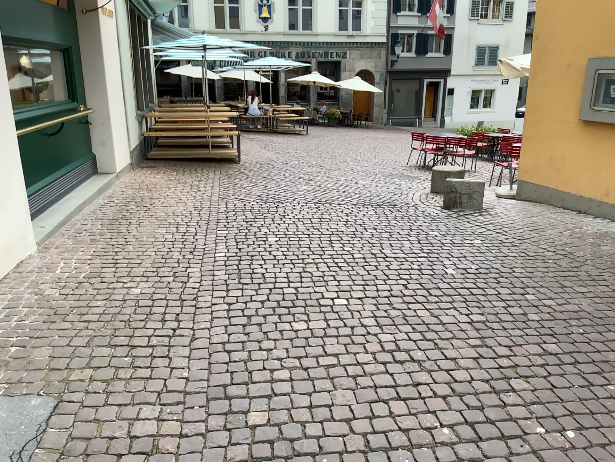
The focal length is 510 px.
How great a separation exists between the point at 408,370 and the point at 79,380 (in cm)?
172

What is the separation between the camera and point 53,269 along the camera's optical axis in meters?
4.07

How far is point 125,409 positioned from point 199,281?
5.39 feet

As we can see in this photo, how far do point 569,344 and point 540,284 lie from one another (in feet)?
3.59

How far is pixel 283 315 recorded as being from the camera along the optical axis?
3422 millimetres

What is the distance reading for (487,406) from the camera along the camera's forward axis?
2.44 meters

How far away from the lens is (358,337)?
3.12m

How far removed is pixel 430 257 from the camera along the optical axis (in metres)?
4.68

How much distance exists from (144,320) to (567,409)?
2.47 m

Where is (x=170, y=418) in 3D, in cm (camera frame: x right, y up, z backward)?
(-60, -86, -234)

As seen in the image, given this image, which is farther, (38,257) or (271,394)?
(38,257)

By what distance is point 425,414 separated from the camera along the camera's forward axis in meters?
2.39

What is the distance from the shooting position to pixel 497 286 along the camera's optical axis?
13.2 ft

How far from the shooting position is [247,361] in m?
2.85

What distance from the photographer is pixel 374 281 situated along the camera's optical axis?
406 centimetres

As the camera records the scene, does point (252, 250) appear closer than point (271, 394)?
No

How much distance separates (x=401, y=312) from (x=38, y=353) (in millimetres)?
2233

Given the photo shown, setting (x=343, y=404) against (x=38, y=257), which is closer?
(x=343, y=404)

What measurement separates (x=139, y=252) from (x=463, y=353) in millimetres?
2939

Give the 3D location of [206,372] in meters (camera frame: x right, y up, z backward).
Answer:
(-0.51, -0.75, -2.72)

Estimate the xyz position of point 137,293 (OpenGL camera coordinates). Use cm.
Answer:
(-120, -45, -372)
